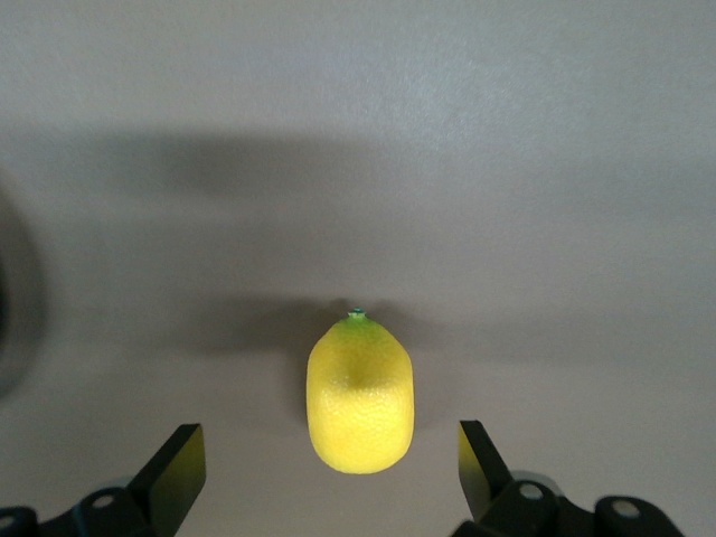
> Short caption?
Lemon between two gripper fingers
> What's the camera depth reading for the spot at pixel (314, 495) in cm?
30.4 cm
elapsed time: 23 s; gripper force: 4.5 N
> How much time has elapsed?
23 seconds have elapsed.
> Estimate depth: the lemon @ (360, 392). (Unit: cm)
21.6 cm
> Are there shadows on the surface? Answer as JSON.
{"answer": "yes"}
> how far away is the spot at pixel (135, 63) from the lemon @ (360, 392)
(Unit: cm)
20.3 cm
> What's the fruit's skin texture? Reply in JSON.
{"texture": "slightly dimpled"}
